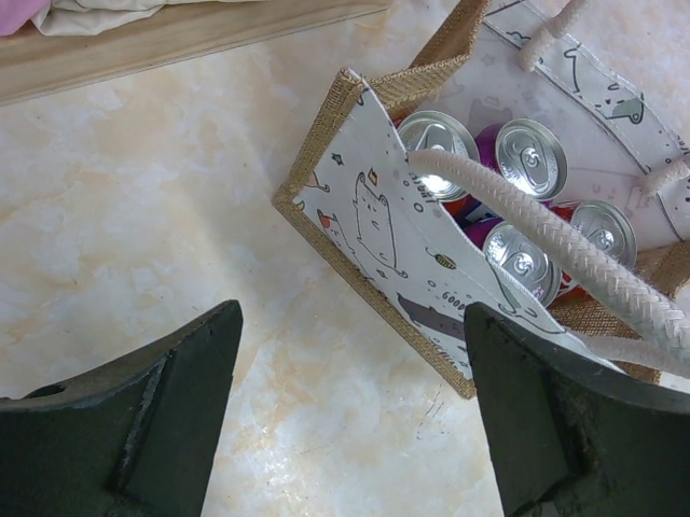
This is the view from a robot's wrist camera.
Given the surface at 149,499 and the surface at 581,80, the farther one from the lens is the surface at 581,80.
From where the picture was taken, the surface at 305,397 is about 29 cm away.
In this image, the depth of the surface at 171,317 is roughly 28 cm.
